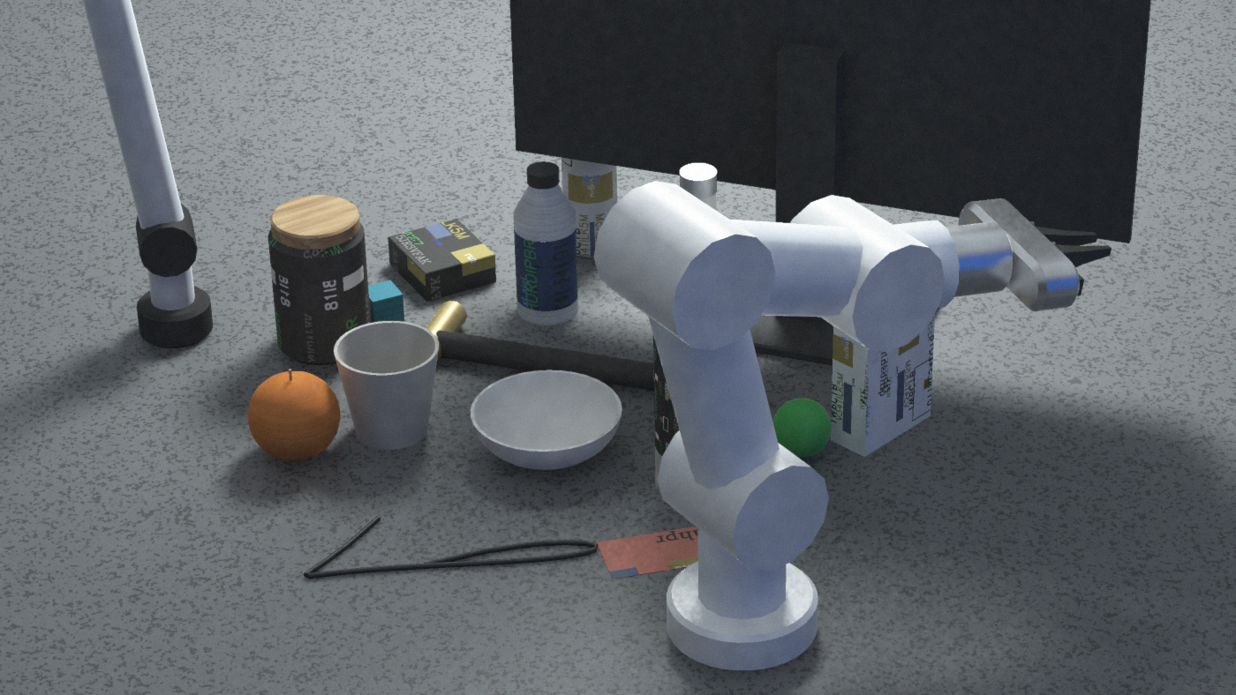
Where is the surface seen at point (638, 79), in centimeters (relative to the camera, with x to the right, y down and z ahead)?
(1.9, -24.6, 271.5)

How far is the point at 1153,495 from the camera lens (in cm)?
251.4

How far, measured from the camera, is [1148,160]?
303.5 cm

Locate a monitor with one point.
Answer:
(848,105)

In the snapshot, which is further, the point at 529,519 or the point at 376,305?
the point at 376,305

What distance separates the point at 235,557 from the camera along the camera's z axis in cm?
246.0

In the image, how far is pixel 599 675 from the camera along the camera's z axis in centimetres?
231.5

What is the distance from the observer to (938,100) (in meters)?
2.620

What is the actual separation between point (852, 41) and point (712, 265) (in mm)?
578

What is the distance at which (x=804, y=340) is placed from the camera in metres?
2.723

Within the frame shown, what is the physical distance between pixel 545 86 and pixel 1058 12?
49.7cm

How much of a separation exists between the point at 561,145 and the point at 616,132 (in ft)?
0.195

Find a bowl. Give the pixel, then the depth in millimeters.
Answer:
(546, 418), 2623 millimeters

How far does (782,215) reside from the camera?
2704mm

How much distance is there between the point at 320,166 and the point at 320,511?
0.635 metres

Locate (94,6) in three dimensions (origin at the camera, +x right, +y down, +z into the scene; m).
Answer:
(-0.455, -0.297, 2.576)

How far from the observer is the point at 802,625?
2.315 m

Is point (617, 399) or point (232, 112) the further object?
point (232, 112)

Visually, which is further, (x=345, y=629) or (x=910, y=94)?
(x=910, y=94)
